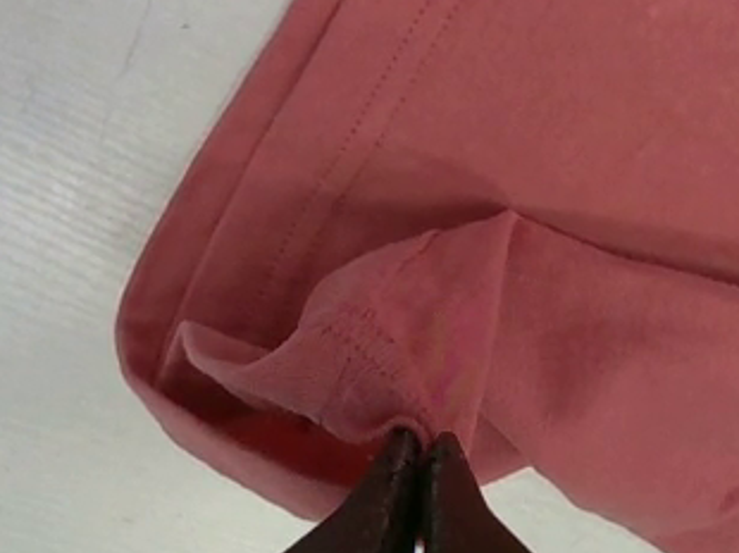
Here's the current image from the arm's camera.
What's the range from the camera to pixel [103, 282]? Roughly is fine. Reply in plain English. It's 22 centimeters away.
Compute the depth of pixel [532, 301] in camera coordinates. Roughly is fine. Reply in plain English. Around 22 centimeters.
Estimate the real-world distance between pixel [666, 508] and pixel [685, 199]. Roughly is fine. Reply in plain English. Looks like 8 centimeters.
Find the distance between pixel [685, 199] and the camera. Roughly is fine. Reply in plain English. It's about 21 centimeters away.
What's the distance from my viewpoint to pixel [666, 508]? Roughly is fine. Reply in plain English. It's about 23 centimeters away.
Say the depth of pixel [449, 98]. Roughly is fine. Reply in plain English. 21 centimeters.
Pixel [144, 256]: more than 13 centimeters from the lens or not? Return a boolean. true
